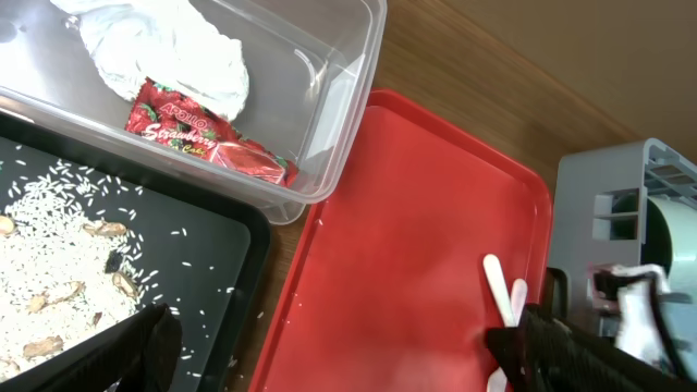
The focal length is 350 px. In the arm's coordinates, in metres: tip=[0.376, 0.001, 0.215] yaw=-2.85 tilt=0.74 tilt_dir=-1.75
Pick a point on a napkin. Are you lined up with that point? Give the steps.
Napkin: pixel (163, 49)
Spot straight below the gripper: (245, 283)
Error right in the picture ≈ -0.076 m
Error up in the picture ≈ 0.175 m
Picture right, in the arm's axes = (cos(yaw), sin(yaw)) = (cos(-2.85), sin(-2.85)) = (-0.958, -0.287)
Picture up, in the arm's axes = (-sin(yaw), cos(yaw)) = (0.287, -0.958)
Move = error right × picture right + error up × picture up = -0.076 × (-0.958, -0.287) + 0.175 × (0.287, -0.958) = (0.123, -0.146) m
Target = tip + move = (0.376, 0.001) + (0.123, -0.146) = (0.499, -0.145) m
Distance to move = √(0.123² + (-0.146)²) = 0.191 m
Lined up (within 0.02 m)? 0.191 ≥ 0.02, so no
